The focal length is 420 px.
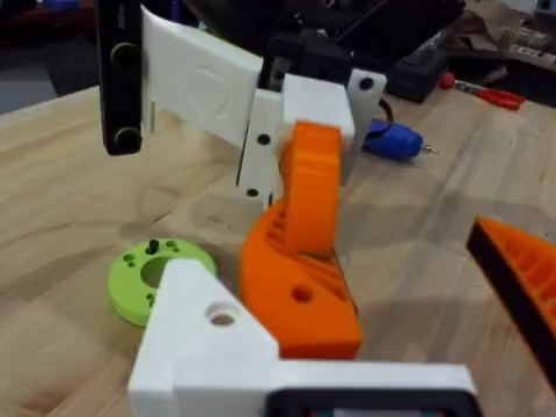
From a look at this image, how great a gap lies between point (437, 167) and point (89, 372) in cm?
49.9

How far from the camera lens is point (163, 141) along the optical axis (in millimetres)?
569

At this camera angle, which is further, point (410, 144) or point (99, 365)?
point (410, 144)

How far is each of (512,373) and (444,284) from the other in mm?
98

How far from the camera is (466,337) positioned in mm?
363

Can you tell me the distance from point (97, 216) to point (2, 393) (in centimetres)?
19.2

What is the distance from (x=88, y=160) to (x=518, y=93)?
33.20 inches

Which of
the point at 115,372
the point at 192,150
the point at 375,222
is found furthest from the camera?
the point at 192,150

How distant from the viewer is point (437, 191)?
0.546 metres

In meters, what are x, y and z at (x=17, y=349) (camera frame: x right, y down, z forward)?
(-0.190, 0.103, 0.306)

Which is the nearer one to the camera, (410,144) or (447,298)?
(447,298)

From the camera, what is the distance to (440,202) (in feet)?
1.731

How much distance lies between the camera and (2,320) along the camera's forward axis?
324mm

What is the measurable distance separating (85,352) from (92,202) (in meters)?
0.188

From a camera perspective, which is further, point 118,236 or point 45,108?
point 45,108

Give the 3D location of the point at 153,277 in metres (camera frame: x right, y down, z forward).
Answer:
(-0.109, 0.061, 0.370)

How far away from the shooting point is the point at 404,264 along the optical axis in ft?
1.407

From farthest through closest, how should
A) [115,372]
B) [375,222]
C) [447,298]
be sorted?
[375,222], [447,298], [115,372]

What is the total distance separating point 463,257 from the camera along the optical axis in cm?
44.8

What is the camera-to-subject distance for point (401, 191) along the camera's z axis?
537 mm

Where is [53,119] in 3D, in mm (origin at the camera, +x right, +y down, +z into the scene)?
(-309, -122, 581)

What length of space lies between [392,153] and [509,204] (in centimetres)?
16.1

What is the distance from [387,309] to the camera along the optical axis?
37.8cm
